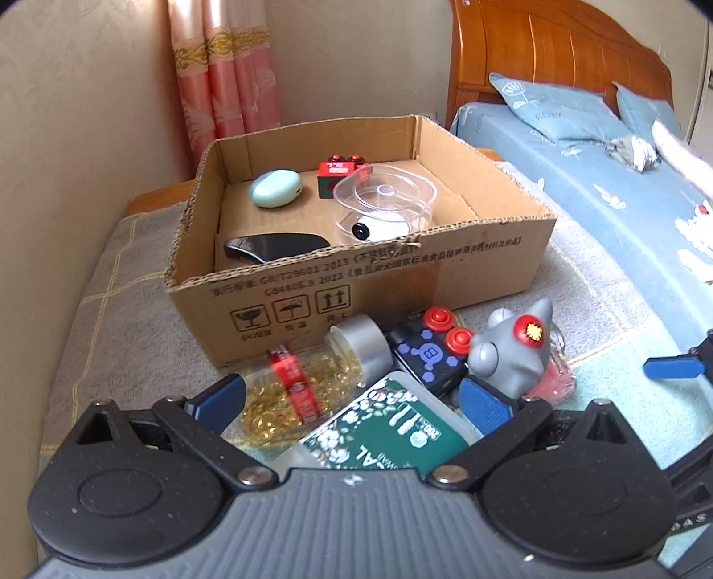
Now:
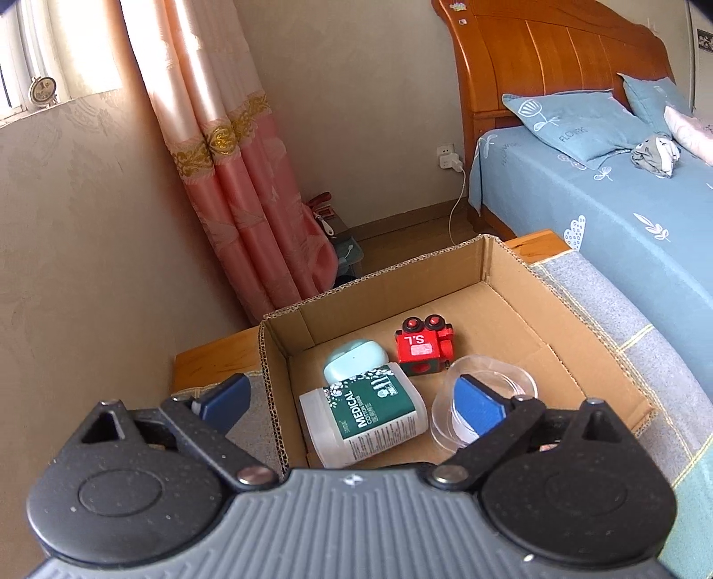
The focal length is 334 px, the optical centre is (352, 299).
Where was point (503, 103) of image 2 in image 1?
[489, 80]
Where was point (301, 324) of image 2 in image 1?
[244, 154]
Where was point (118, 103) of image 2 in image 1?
[143, 3]
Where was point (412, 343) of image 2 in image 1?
[332, 167]
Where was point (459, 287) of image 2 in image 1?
[389, 158]
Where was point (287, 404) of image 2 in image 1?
[212, 196]
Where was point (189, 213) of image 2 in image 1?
[176, 107]
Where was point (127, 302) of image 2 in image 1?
[108, 136]
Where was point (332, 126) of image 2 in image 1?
[323, 74]
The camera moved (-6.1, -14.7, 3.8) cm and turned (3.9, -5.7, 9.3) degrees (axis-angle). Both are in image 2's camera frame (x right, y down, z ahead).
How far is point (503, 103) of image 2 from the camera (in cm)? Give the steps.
Match in image 1: (489, 80)
Lens distortion: too large to triangulate
Depth ≈ 99.1 cm
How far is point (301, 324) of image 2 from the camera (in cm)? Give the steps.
Match in image 1: (244, 154)
Lens distortion: too large to triangulate
Depth ≈ 31.8 cm
